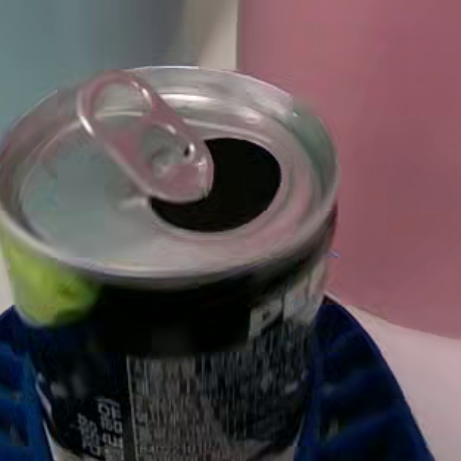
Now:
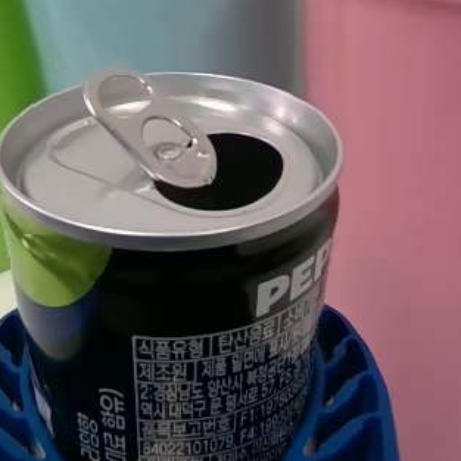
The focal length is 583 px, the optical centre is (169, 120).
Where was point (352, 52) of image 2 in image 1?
out of view
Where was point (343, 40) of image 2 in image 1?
out of view
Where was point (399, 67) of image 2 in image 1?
out of view
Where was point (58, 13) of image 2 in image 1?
out of view
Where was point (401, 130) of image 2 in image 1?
out of view
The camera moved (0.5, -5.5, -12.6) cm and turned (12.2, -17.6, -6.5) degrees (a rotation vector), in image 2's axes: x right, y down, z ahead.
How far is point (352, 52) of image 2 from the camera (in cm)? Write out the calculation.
In image 1: out of view, so can't triangulate
Estimated depth ≈ 18.6 cm
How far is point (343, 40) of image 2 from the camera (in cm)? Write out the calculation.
In image 1: out of view, so can't triangulate
Estimated depth ≈ 18.8 cm
